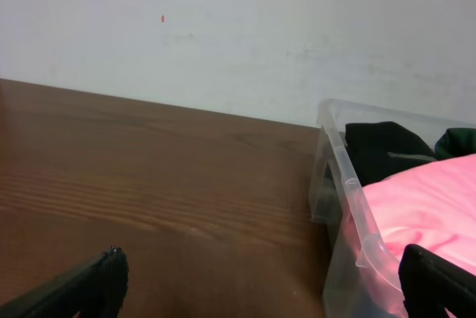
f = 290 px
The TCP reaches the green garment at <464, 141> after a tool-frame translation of 245 mm to the right, 57 mm down and 242 mm forward.
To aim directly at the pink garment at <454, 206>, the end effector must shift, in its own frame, down.
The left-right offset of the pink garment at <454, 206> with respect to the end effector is 153 mm to the right.
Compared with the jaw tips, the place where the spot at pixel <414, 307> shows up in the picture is lower.
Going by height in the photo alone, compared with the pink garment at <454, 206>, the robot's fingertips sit lower.
